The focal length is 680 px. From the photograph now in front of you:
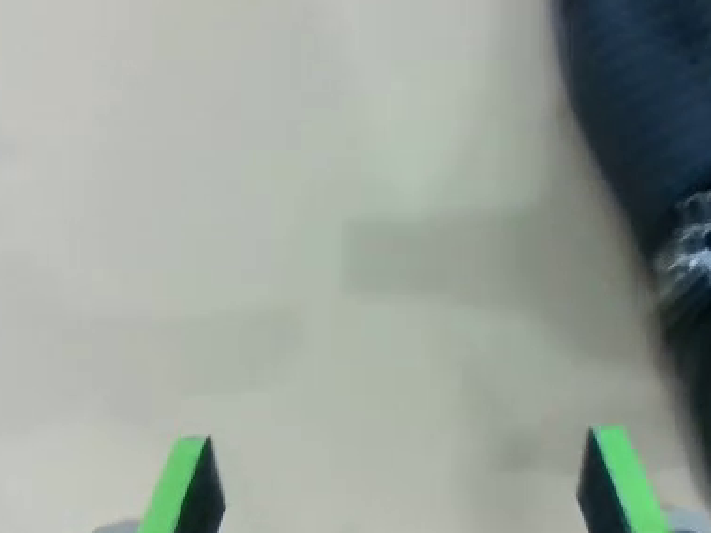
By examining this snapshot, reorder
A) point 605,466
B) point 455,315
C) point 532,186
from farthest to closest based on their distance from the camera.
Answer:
point 455,315 > point 532,186 > point 605,466

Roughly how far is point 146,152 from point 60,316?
0.093 metres

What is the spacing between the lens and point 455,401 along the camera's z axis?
264 mm

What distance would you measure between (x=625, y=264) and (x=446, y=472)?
4.52 inches

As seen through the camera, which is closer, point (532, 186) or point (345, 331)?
point (532, 186)

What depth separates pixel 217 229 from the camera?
0.261m

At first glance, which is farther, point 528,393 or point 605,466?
point 528,393

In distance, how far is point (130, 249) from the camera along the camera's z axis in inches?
10.74

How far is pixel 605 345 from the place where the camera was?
9.59 inches

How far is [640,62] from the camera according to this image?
179 millimetres

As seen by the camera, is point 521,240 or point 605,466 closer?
point 605,466

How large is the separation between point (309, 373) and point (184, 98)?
4.70 inches

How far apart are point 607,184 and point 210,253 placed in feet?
0.499

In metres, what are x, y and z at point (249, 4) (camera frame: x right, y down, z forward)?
(-0.039, -0.094, 0.230)

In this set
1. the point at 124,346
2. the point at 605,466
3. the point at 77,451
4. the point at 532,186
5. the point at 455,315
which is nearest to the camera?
the point at 605,466

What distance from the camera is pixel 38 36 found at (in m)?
0.251

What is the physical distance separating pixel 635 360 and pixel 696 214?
3.86 inches

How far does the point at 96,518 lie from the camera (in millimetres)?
332

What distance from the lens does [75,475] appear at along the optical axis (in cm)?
32.4

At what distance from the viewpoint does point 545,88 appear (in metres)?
0.219

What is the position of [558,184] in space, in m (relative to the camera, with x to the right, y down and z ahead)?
(0.071, -0.029, 0.228)

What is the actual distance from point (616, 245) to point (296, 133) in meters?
0.122

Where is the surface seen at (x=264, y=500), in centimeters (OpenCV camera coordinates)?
(-4.3, 10.8, 30.1)
